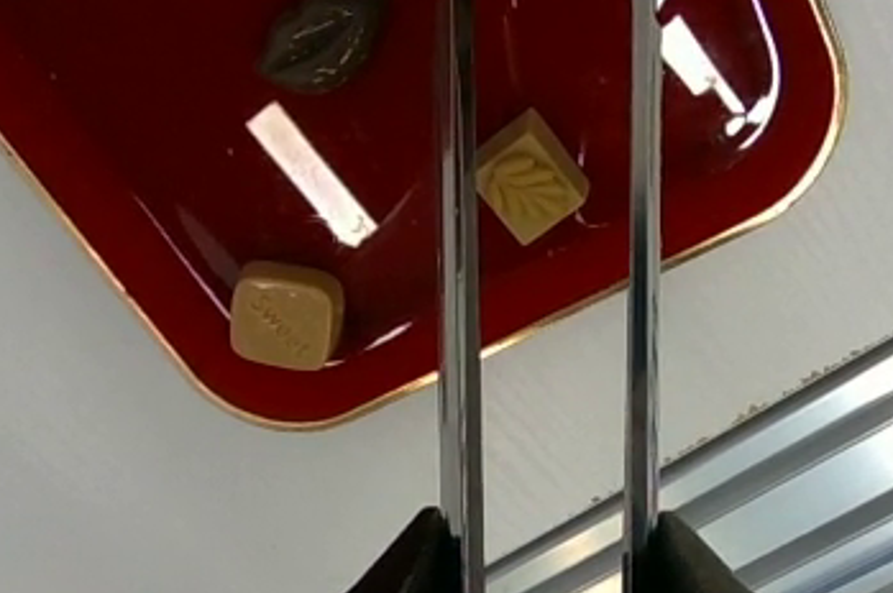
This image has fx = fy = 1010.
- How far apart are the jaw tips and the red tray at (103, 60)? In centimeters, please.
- 15.9 centimeters.
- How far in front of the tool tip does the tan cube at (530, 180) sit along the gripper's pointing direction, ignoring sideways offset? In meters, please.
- 0.100 meters.
